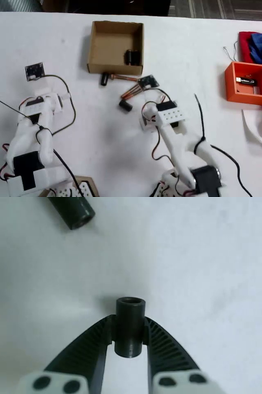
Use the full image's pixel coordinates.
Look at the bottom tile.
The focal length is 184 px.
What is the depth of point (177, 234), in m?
0.117
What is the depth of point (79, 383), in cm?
7.1
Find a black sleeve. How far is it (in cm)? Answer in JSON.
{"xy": [131, 310], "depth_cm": 11.4}
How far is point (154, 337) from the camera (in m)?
0.108
